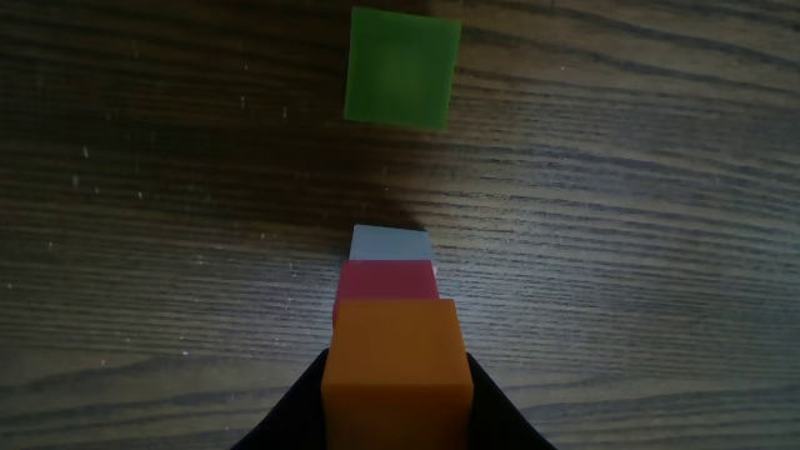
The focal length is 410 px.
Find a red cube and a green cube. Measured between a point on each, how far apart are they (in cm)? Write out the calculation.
Red cube: pixel (385, 281), depth ≈ 10.9 cm
Green cube: pixel (403, 68), depth ≈ 9.8 cm
Gap in the image plane ≈ 5.4 cm
Depth gap = 10.9 − 9.8 = 1.1 cm
Straight-line distance = √(gap in the image plane² + depth gap²) = √(5.4² + 1.1²) = 5.5 cm
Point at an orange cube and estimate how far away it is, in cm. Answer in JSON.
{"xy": [398, 368], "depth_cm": 7.6}
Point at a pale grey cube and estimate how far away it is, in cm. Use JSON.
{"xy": [389, 241], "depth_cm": 13.3}
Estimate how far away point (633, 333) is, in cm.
16.1
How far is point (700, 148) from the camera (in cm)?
13.4
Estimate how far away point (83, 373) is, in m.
0.159
